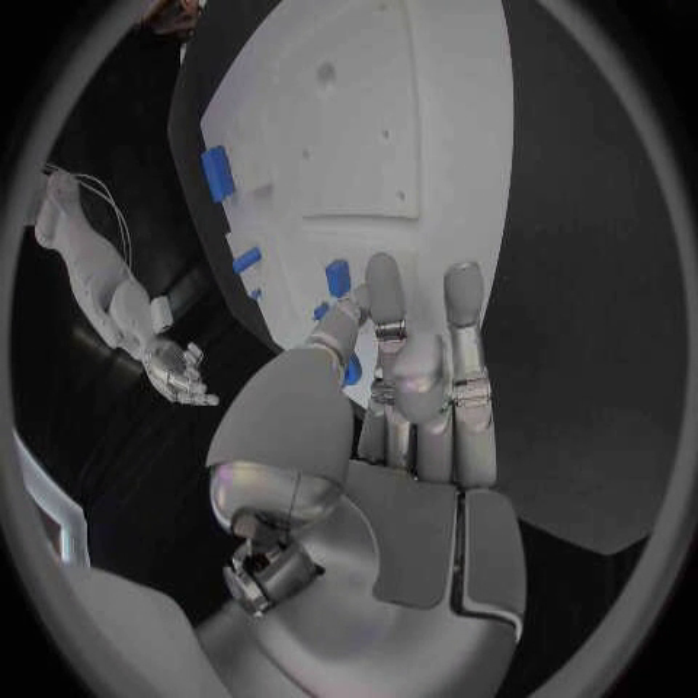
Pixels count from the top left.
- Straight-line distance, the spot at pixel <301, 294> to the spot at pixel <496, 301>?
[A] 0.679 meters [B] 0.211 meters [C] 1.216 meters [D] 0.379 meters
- B
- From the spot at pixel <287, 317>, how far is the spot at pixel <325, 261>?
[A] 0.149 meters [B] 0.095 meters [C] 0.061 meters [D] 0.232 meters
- A
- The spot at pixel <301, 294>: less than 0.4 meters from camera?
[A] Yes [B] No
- A
